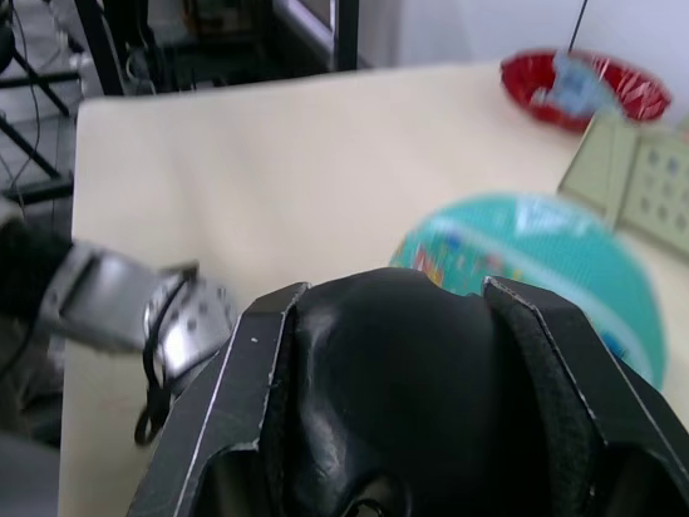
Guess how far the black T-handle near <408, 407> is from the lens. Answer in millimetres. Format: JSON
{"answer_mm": 68}
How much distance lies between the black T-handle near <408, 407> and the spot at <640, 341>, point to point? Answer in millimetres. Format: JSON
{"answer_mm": 220}
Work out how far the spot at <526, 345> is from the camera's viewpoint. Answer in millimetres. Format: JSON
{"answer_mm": 74}
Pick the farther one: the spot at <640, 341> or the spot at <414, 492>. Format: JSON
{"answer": "spot at <640, 341>"}
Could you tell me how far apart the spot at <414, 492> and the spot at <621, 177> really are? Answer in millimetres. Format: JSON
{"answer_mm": 494}
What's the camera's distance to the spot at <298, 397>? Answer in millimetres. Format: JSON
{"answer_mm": 70}
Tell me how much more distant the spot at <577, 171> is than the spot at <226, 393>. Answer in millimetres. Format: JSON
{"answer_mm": 452}
